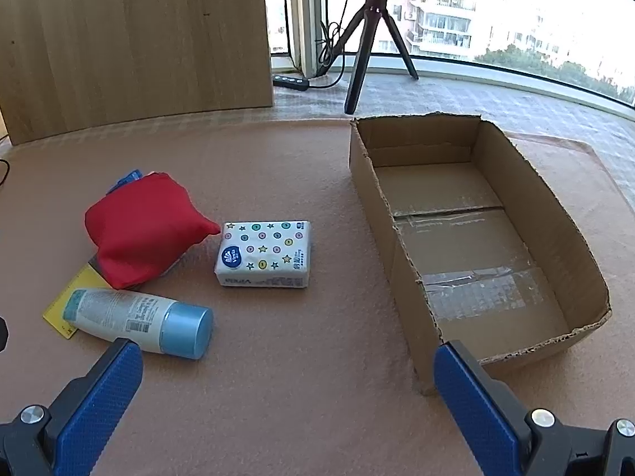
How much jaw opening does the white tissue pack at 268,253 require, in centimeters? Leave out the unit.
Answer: 7.5
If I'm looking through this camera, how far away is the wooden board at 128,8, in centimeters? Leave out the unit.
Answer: 38.9
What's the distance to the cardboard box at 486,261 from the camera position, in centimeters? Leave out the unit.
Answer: 28.4
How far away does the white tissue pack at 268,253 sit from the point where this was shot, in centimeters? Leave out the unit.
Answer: 27.8
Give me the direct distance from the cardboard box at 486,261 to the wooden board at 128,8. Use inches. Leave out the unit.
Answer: 22.4
